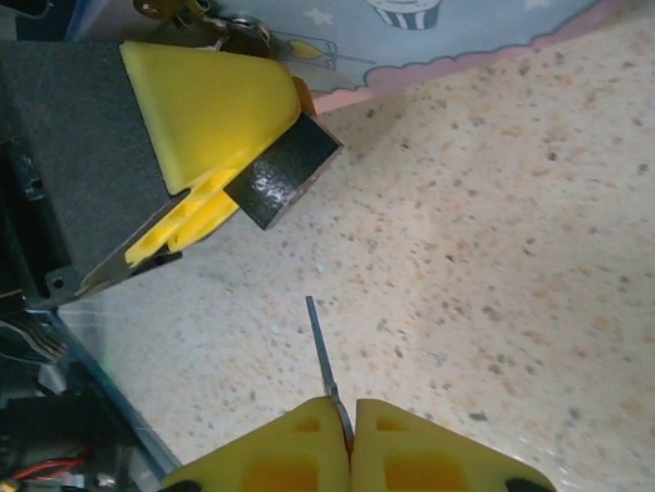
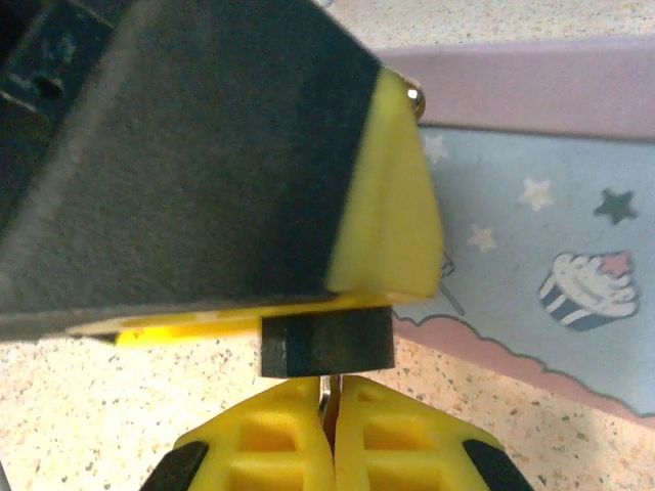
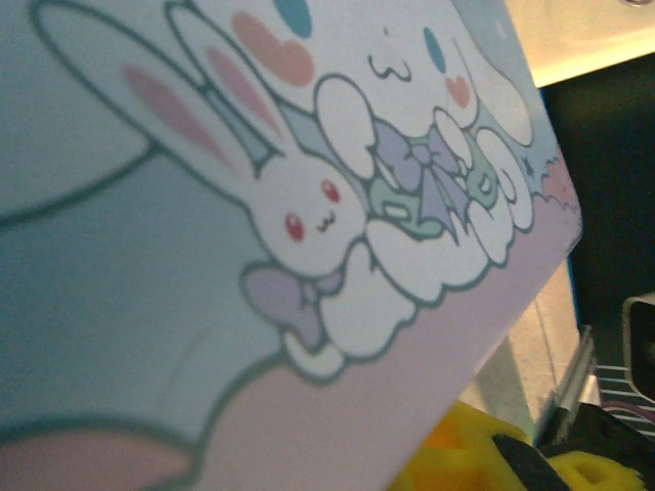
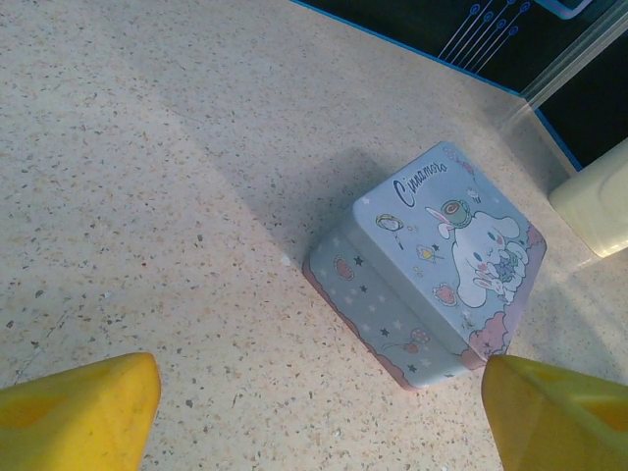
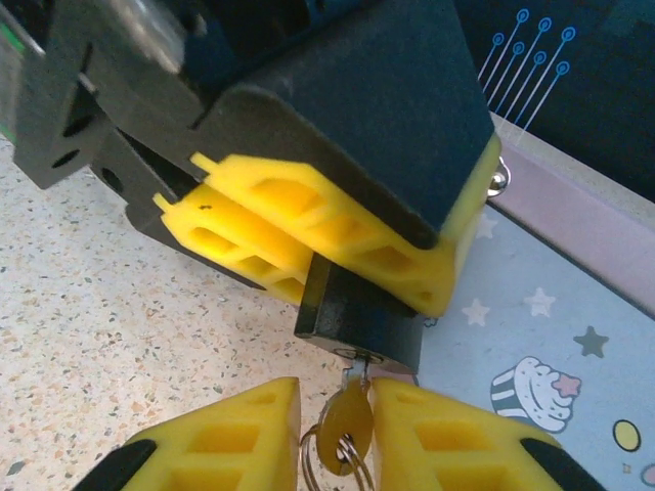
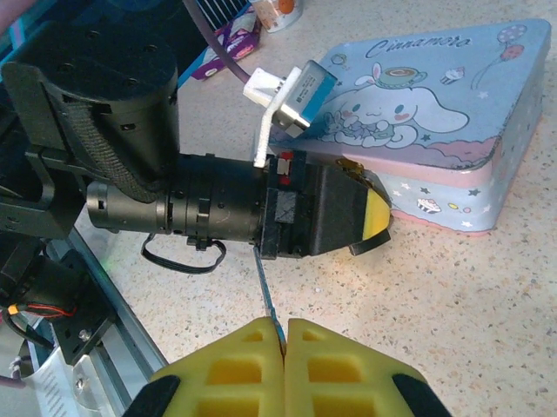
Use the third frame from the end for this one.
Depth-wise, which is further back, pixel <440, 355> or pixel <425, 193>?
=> Pixel <425, 193> sits farther back.
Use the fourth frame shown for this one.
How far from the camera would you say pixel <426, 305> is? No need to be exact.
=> 22cm or so.
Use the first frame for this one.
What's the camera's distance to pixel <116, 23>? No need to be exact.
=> About 13cm from the camera.
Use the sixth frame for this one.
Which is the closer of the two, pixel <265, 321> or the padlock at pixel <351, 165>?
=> Pixel <265, 321> is nearer the lens.
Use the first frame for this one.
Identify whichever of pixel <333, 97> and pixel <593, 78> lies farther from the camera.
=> It would be pixel <333, 97>.
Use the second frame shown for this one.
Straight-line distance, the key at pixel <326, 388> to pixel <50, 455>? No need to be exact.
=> About 19cm.
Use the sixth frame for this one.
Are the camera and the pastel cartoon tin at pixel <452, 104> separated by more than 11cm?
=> Yes.
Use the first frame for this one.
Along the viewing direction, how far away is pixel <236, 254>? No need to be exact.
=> The camera is 26cm from pixel <236, 254>.
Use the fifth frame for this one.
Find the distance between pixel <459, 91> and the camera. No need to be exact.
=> Estimated at 7cm.
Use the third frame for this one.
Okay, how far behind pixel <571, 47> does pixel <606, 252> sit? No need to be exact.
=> Around 20cm, I think.
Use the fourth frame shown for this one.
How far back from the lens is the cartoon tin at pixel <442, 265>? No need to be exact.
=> About 24cm from the camera.
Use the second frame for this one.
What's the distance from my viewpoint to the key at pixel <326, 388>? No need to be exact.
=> Around 8cm.
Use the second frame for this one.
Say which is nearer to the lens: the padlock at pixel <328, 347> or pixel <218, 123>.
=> Pixel <218, 123> is closest.
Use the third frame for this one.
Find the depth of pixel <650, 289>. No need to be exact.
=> 52cm, roughly.
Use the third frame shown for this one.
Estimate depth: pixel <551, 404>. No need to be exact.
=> The depth is 39cm.
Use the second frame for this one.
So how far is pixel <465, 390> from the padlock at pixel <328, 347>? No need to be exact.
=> Looks like 10cm.
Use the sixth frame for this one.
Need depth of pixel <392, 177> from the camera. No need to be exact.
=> That's 22cm.
